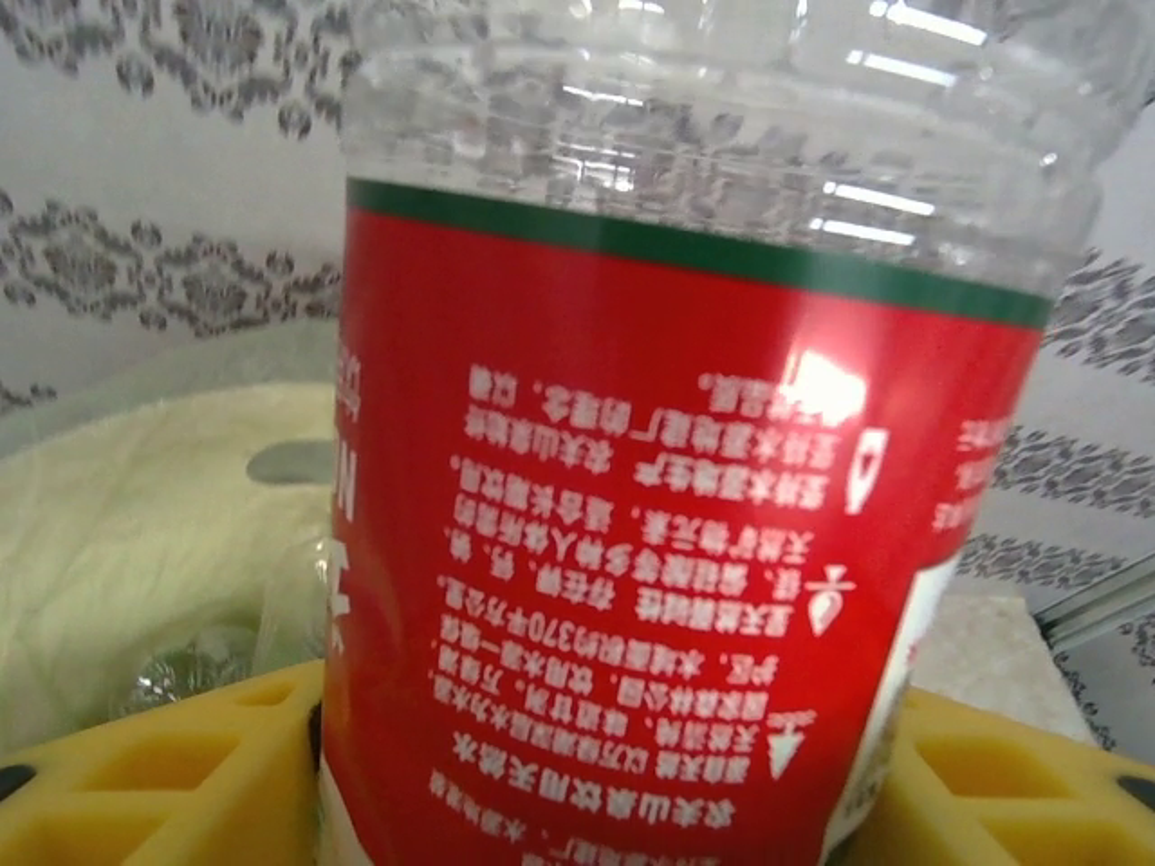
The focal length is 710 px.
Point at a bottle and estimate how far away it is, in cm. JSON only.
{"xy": [708, 269], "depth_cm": 4.8}
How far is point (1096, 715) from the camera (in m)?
0.754
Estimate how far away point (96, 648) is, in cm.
25.1
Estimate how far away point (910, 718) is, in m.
0.075
